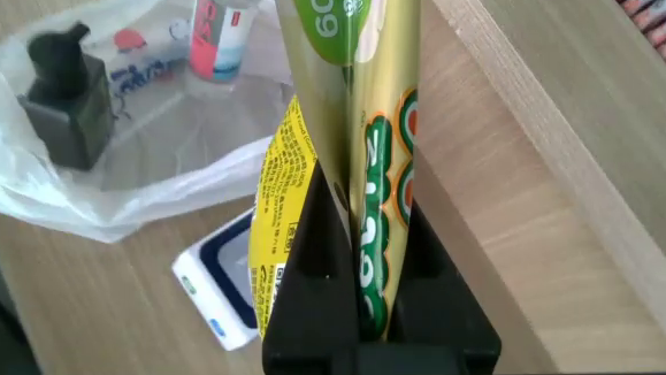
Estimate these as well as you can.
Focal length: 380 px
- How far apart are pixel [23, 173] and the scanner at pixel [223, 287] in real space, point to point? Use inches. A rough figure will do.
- That's roughly 7 in.
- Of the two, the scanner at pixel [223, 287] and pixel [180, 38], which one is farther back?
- That's pixel [180, 38].
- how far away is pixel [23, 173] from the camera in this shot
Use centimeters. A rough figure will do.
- Depth: 27 cm.
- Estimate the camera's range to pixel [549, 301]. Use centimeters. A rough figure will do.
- The camera is 45 cm from pixel [549, 301].
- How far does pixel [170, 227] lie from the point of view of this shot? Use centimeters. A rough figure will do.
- Roughly 37 cm.
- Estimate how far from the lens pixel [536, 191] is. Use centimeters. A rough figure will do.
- Pixel [536, 191] sits about 41 cm away.
